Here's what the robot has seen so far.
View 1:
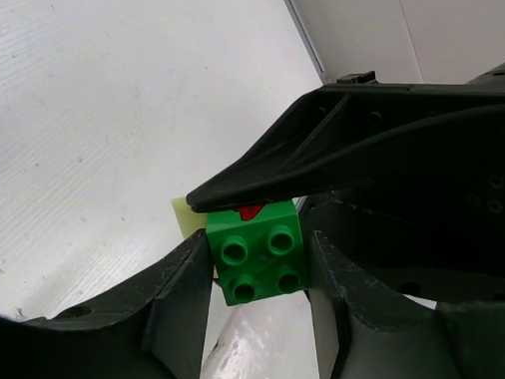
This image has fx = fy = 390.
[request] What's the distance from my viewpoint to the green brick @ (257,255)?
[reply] 0.135 m.
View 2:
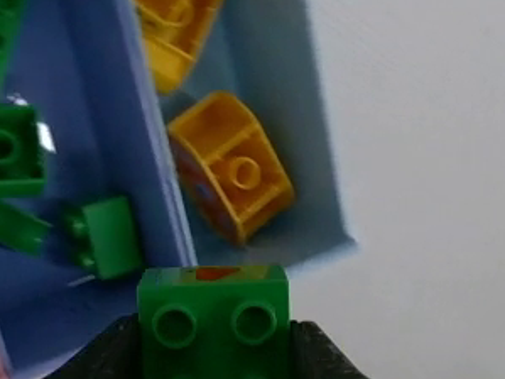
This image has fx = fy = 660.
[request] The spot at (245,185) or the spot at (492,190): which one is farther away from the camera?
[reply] The spot at (492,190).
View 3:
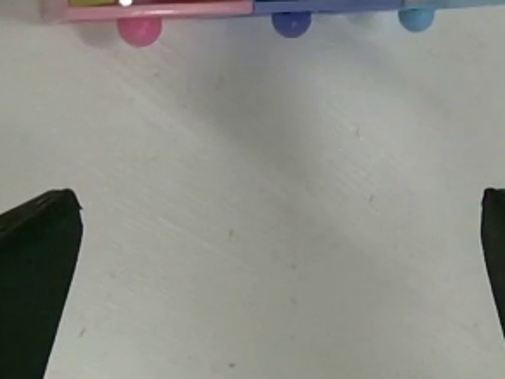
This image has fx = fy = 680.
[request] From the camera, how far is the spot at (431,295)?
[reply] 0.430 m.
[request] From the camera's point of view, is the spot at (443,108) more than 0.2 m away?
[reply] Yes.
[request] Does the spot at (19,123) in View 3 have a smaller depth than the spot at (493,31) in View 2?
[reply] Yes.
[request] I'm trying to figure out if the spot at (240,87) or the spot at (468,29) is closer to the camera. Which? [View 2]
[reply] The spot at (240,87).
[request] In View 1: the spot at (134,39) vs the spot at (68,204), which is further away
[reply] The spot at (134,39).
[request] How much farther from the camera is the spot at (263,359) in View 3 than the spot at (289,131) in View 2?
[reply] 0.092 m.
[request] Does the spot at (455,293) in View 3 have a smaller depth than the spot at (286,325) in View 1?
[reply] Yes.
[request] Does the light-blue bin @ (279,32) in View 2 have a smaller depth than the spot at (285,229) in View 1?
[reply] No.
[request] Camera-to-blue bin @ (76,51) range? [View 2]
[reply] 0.284 m.
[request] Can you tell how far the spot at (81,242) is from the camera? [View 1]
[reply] 0.332 m.
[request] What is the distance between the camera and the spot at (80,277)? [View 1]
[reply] 0.327 m.
